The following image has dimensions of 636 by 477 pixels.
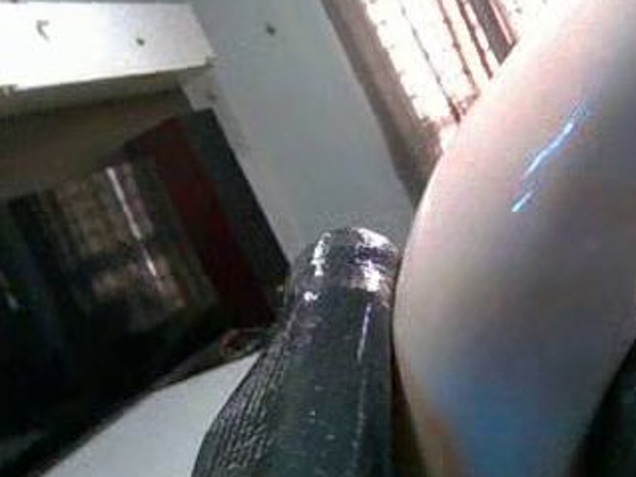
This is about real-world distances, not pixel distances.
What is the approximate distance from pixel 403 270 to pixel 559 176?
1.8 centimetres

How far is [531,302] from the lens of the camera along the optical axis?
0.201ft

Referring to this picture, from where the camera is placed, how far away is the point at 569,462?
2.63 inches

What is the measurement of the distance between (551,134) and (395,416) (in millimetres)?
28

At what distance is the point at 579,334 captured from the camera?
62 mm

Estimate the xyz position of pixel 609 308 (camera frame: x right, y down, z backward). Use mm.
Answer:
(23, 5, -61)

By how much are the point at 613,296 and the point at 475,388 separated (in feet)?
0.04

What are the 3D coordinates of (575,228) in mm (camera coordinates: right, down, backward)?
(19, -1, -59)

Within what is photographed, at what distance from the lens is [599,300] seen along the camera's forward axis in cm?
6.1

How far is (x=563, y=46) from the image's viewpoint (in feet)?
0.20

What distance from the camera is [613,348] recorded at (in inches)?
2.48

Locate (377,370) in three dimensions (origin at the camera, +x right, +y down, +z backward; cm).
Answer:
(0.5, 1.1, -6.8)

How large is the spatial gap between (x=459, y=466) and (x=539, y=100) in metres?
0.03

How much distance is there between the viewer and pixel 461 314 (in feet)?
0.21

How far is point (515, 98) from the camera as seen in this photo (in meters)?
0.06

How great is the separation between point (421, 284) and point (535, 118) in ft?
0.06

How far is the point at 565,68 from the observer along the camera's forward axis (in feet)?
0.20
